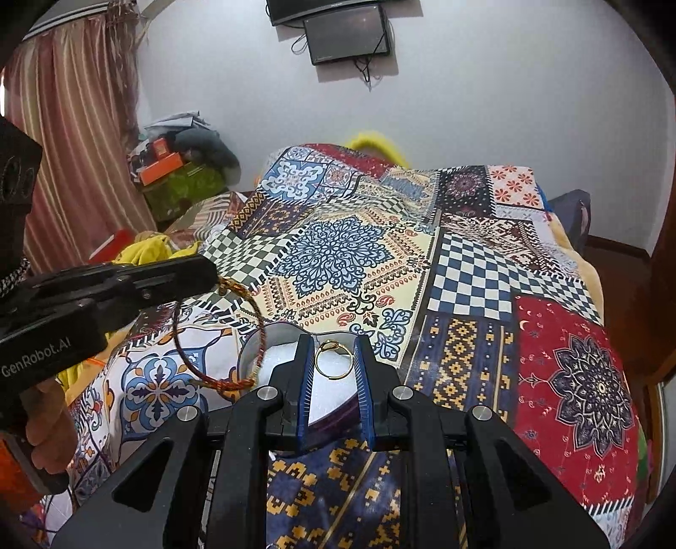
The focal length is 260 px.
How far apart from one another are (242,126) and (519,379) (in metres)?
1.726

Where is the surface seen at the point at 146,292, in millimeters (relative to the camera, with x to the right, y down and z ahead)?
(-79, 6, 93)

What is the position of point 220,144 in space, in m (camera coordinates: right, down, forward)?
(-0.692, -0.853, 1.394)

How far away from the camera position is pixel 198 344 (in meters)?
0.209

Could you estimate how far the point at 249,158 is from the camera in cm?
150.7

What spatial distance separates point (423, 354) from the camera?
0.190 meters

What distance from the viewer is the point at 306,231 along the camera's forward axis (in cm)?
34.3

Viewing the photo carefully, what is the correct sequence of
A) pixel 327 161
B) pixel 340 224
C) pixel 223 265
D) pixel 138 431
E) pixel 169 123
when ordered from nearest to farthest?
pixel 138 431 < pixel 340 224 < pixel 223 265 < pixel 327 161 < pixel 169 123

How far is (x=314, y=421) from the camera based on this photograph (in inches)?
5.38

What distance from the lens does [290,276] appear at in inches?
11.31

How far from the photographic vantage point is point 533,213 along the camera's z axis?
422mm

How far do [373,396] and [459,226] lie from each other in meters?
0.448

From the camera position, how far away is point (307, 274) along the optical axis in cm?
28.2

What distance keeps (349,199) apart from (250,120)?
49.53 inches

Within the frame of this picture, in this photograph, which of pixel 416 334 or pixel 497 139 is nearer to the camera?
pixel 416 334

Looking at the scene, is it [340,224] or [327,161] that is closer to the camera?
[340,224]

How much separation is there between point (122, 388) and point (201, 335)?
9.5 cm
